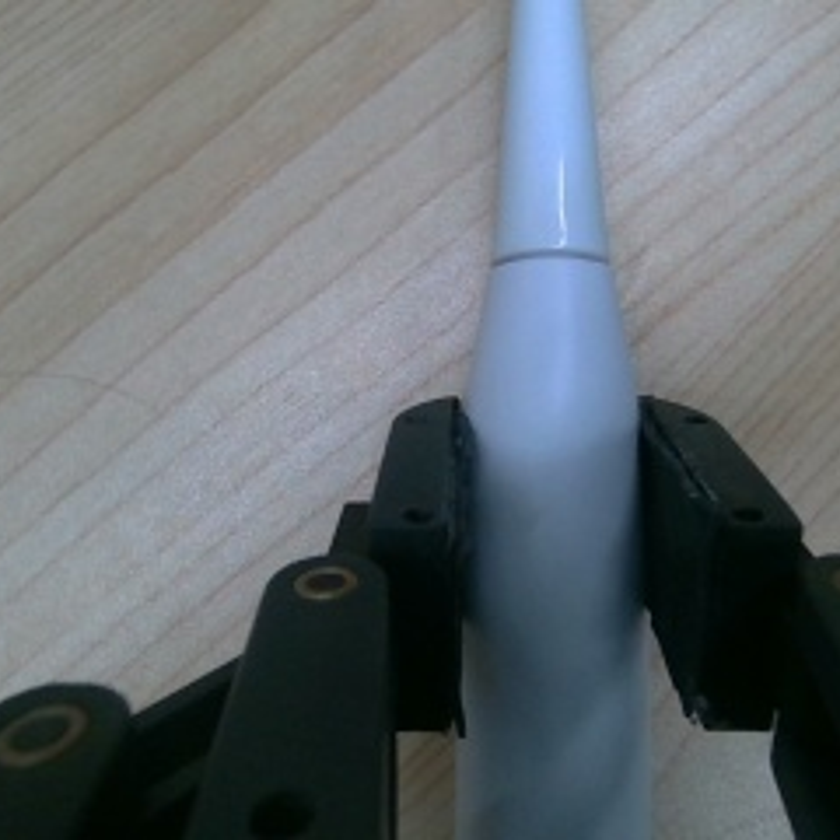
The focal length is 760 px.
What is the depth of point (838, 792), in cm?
6.5
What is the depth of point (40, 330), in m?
0.114
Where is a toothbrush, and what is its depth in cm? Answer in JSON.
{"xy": [554, 747], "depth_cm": 8.6}
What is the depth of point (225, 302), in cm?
11.4
